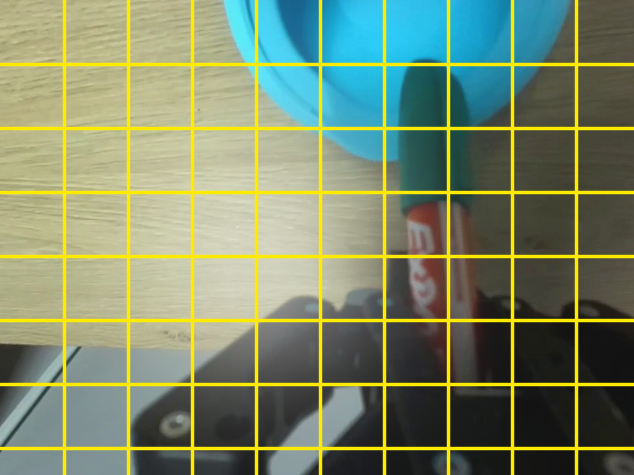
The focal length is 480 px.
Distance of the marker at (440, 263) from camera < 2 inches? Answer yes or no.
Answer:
No.
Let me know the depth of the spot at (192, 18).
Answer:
9.2 inches.
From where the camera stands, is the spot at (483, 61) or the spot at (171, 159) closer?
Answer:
The spot at (483, 61).
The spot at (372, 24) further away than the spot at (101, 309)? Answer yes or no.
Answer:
No.
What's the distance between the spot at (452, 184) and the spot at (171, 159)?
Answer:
7.5 inches.
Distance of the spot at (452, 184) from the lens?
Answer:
5.3 inches.
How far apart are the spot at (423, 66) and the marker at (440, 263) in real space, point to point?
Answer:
2.6 inches.
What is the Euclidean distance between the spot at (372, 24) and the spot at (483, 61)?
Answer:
2.8 inches.
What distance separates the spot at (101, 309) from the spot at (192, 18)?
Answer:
8.8 inches.
